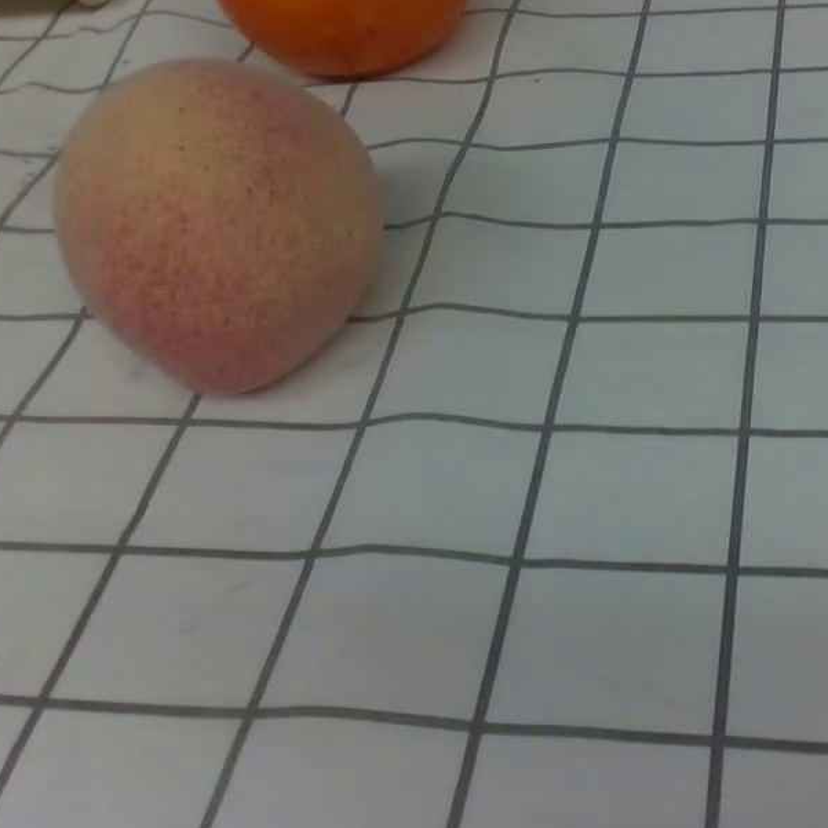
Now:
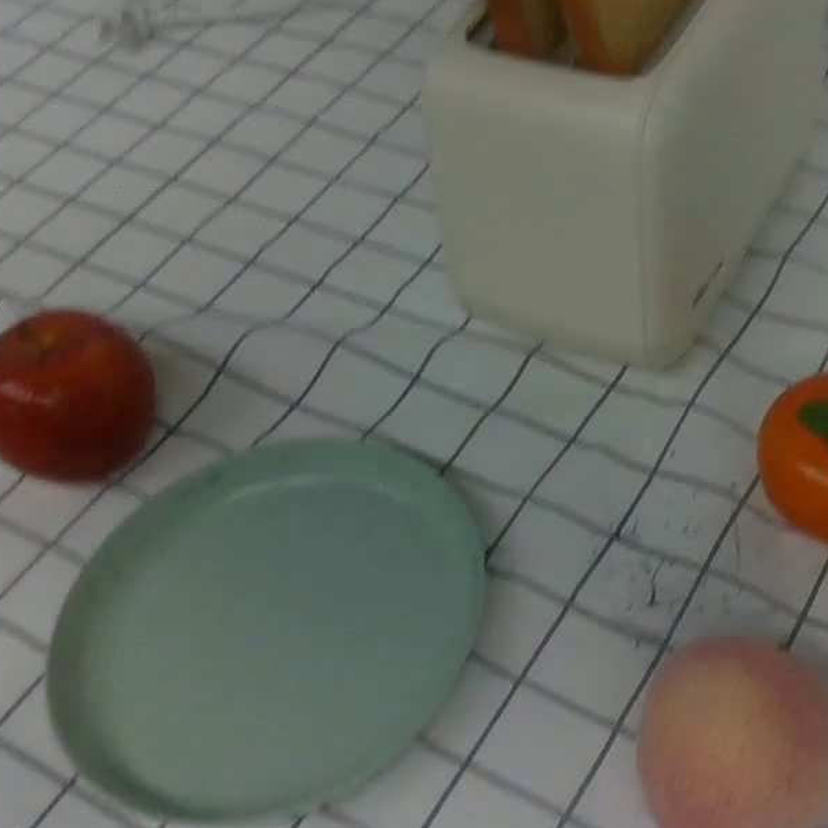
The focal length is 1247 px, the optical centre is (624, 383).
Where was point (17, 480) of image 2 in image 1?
out of view
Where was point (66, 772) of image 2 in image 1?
out of view
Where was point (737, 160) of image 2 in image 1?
out of view
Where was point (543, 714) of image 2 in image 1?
out of view
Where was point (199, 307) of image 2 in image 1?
out of view
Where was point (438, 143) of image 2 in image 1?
out of view
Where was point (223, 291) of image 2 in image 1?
out of view
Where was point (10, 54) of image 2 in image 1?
out of view
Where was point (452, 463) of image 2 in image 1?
out of view
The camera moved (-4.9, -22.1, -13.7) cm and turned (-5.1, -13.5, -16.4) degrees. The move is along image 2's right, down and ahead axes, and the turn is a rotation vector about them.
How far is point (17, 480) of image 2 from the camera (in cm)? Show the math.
Same point in image 1: out of view, so can't triangulate
Estimated depth ~ 63.3 cm
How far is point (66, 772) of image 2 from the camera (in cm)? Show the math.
Same point in image 1: out of view, so can't triangulate
Estimated depth ~ 52.0 cm
